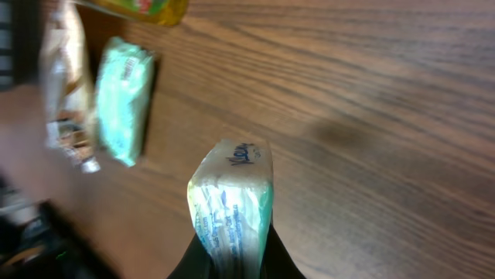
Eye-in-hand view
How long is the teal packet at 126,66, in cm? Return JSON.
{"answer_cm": 13.0}
